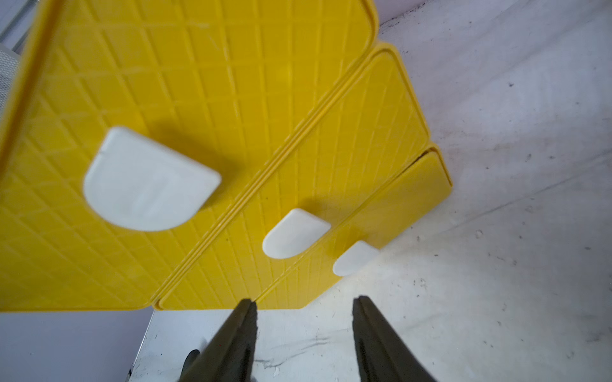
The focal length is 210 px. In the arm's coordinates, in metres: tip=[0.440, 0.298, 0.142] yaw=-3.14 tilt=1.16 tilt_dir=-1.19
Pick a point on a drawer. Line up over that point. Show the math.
Drawer: at (419, 188)
Spot straight below the gripper: (400, 319)
Gap right in the picture: about 0.047 m
Gap up in the picture: about 0.072 m
Picture right, in the arm's axes = (cos(yaw), sin(yaw)) = (cos(-3.14), sin(-3.14)) = (-1.000, -0.002)
Picture up, in the arm's axes = (-sin(yaw), cos(yaw)) = (0.002, -1.000)
Move = gap right * picture right + gap up * picture up = 0.047 * (-1.000, -0.002) + 0.072 * (0.002, -1.000) = (-0.047, -0.072) m
Goal = tip + move = (0.440, 0.298) + (-0.047, -0.072) = (0.393, 0.226) m
Length of the move = sqrt((-0.047)^2 + (-0.072)^2) = 0.086 m
Lined up already (within 0.02 m)? 0.086 >= 0.02, so no
